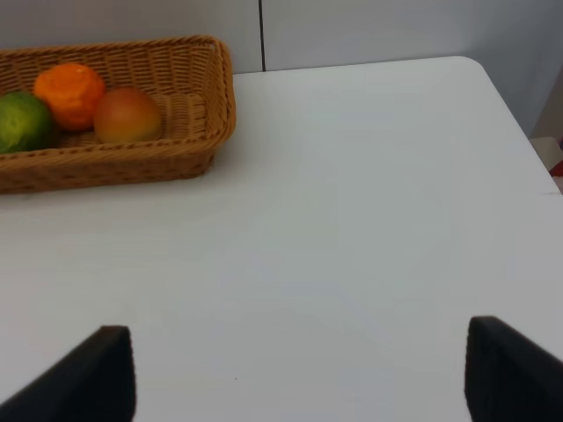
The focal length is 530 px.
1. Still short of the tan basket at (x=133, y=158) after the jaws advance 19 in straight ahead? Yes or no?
no
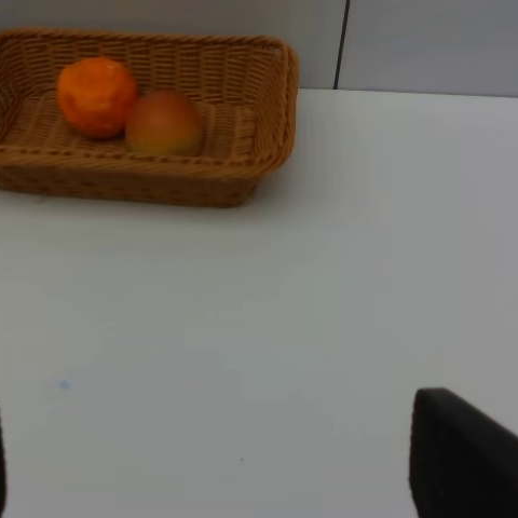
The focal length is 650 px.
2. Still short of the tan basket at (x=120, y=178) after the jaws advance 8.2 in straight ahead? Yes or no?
yes
